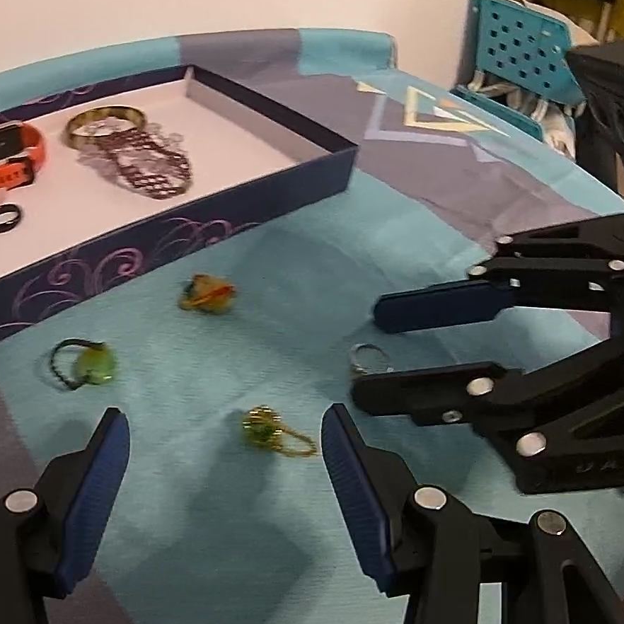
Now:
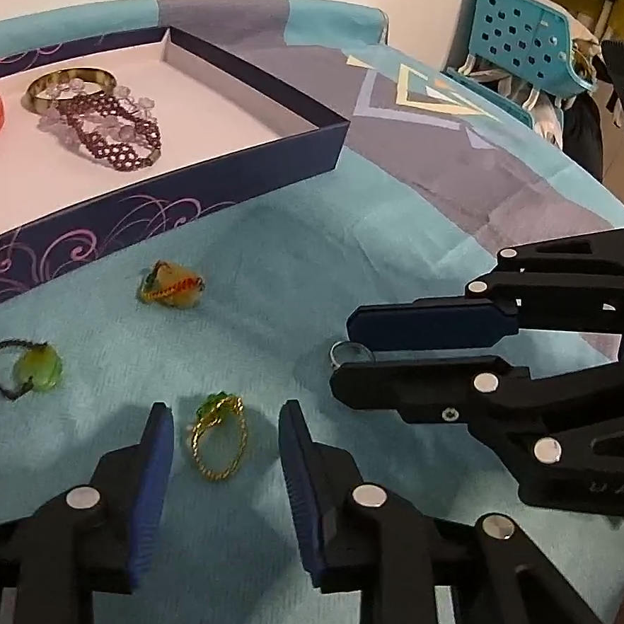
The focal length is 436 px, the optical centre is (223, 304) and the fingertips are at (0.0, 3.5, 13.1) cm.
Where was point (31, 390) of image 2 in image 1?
[88, 383]
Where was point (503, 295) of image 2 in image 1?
[501, 277]
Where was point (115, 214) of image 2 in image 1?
[156, 234]
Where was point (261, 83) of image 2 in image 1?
[277, 114]
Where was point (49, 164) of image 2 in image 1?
[92, 194]
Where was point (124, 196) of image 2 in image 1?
[163, 219]
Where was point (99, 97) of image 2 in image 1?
[132, 133]
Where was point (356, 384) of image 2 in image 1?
[373, 393]
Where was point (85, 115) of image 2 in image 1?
[121, 150]
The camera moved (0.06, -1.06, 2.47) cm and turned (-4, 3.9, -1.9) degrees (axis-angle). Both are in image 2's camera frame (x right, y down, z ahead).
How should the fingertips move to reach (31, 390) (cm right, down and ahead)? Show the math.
In image 1: (88, 383)
Lens distortion: too large to triangulate
Depth by eye: about 12.8 cm
Right of the camera: about -6.1 cm
Down from the camera: about 2.8 cm
Offset = (right, down, depth) - fingertips = (-6.1, 2.8, 12.8) - (0.0, 3.5, 13.1) = (-6.1, -0.7, -0.3) cm
Between the fingers? no
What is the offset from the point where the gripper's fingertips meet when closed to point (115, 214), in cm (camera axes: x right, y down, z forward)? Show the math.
In image 1: (156, 234)
Lens distortion: too large to triangulate
Depth by eye: about 15.5 cm
Right of the camera: about -4.0 cm
Down from the camera: about -3.3 cm
Offset = (right, down, depth) - fingertips = (-4.0, -3.3, 15.5) - (0.0, 3.5, 13.1) = (-4.0, -6.8, 2.4) cm
Between the fingers? no
